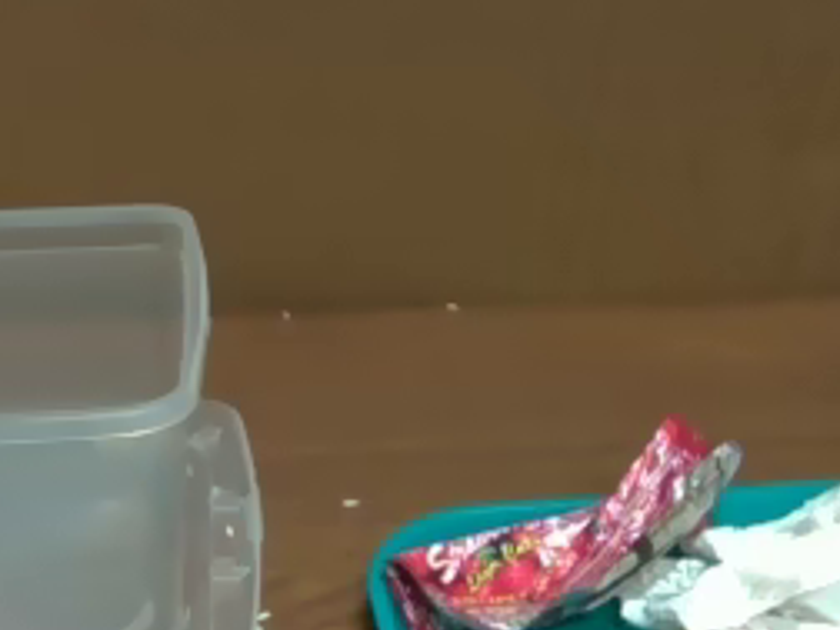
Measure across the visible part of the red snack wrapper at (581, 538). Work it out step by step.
True size ~ 13.3 cm
Opposite edges: (410, 625), (737, 459)
Apparent size = sqrt((737 - 410)**2 + (625 - 459)**2) = 367 px
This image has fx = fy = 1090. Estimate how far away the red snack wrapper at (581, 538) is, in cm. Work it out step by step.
Depth = focal length * true size / apparent size = 1090 * 13.3 / 367 = 39.5 cm
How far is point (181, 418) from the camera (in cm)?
29.6
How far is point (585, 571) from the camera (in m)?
0.358
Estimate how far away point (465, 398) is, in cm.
52.4
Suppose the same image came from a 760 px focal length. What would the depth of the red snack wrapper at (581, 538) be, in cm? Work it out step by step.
Depth = focal length * true size / apparent size = 760 * 13.3 / 367 = 27.5 cm
